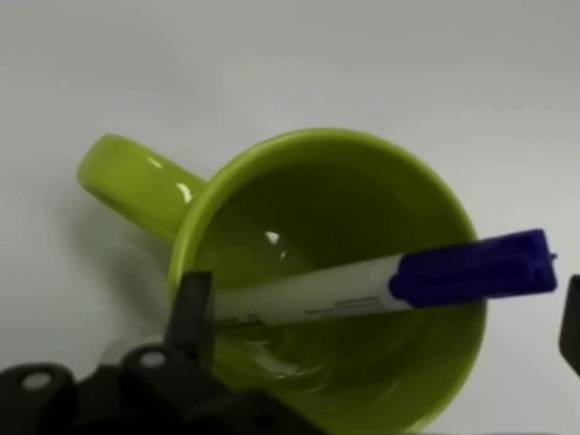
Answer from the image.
The longest visible dimension of the blue cap is 4 centimetres.
In this photo, of the mug and the blue cap, the one closer to the camera is the blue cap.
